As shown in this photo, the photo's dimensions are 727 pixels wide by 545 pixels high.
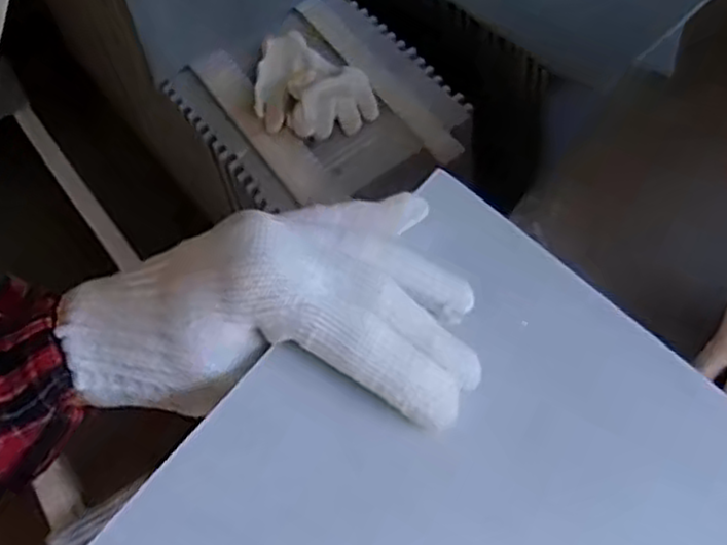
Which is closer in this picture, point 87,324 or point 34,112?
point 87,324

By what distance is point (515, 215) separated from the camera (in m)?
0.793

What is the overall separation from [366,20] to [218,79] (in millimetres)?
244

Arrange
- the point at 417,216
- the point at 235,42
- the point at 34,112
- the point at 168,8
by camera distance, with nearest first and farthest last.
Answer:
the point at 417,216, the point at 168,8, the point at 235,42, the point at 34,112

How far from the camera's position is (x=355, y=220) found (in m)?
0.329

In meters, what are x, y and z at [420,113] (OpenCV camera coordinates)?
(0.073, -0.206, 1.006)

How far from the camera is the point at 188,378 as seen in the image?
11.25 inches

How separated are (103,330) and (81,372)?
17 mm

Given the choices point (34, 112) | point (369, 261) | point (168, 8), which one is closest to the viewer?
point (369, 261)

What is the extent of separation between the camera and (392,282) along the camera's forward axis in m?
0.298

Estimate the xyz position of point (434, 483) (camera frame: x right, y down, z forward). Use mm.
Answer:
(26, 79, 298)

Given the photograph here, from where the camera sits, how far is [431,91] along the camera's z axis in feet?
3.380

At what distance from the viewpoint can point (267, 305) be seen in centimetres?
27.3

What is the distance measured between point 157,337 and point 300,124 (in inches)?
29.05

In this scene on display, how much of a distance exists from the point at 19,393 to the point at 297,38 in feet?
2.763

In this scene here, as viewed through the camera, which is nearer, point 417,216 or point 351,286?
point 351,286

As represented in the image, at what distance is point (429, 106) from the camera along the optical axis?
1014 mm

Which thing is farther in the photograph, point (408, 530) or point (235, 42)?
point (235, 42)

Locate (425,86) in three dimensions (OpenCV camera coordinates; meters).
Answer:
(0.082, -0.248, 1.034)

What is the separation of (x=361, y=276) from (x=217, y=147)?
0.747 m

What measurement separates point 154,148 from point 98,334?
4.119 ft

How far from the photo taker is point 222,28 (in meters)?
1.045

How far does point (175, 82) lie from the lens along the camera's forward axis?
103.5cm
